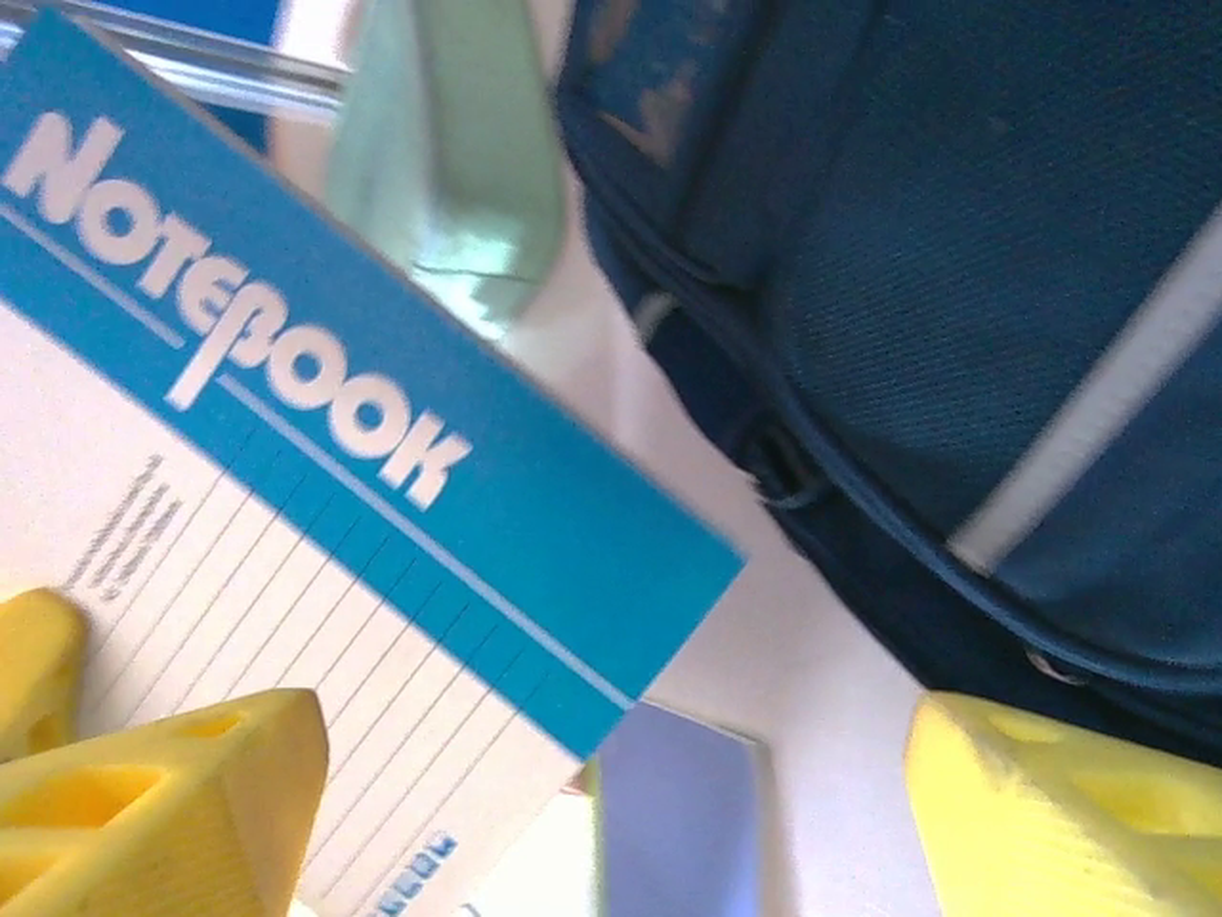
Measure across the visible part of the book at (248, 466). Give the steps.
Actual size ≈ 11.7 cm
Edges: (88, 664), (402, 279)
Size in the image = √((402 − 88)² + (664 − 279)²) = 497 px
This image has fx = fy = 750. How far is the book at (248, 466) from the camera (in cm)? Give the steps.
Distance from the camera = focal length × actual size / size in the image = 750 × 11.7 / 497 = 17.7 cm
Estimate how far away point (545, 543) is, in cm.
16.5
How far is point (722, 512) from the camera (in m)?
0.341
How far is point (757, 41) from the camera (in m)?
0.230
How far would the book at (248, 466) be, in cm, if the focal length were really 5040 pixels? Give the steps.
Distance from the camera = focal length × actual size / size in the image = 5040 × 11.7 / 497 = 118.6 cm
